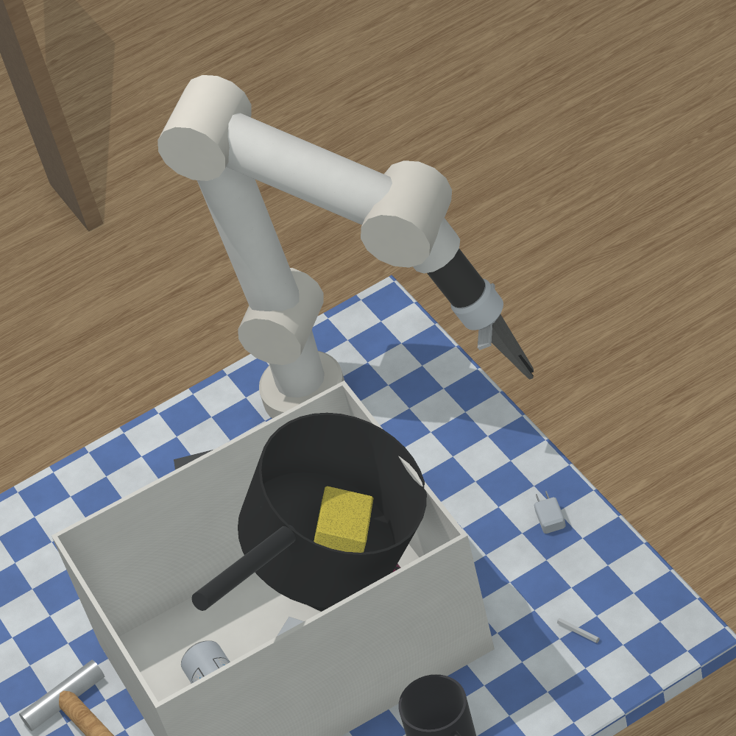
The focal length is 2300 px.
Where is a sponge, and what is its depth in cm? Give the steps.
Pixel: (344, 520)
Endpoints: (319, 515), (368, 525)
Span in pixels = √((368 − 319)² + (525 − 515)²) = 50 px
True span ≈ 5.8 cm
Depth = focal length × true span / span in pixels = 2300 × 5.8 / 50 = 266.8 cm
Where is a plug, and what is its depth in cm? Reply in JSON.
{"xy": [549, 514], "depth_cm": 286.7}
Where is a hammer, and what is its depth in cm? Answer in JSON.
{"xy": [69, 703], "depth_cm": 279.6}
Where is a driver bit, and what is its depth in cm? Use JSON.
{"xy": [578, 630], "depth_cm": 275.6}
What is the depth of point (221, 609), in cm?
288.1
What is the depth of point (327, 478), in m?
2.782
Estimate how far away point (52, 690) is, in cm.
281.3
